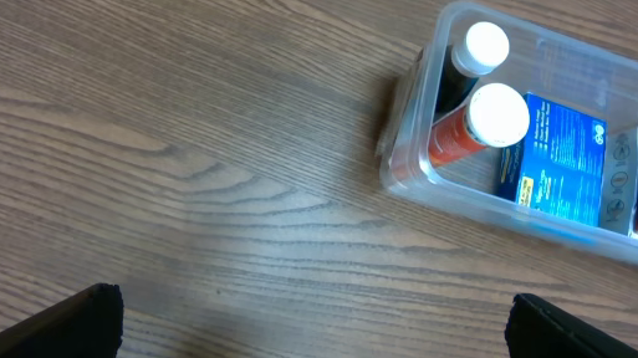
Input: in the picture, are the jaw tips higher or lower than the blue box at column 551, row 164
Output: Lower
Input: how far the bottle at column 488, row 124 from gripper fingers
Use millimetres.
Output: 153 mm
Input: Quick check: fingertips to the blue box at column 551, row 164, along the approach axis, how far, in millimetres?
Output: 230 mm
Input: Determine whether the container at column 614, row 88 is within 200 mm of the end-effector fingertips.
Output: No
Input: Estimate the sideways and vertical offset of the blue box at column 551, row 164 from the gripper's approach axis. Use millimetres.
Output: 197 mm right, 74 mm down
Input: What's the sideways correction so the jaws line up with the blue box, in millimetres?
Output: 197 mm right
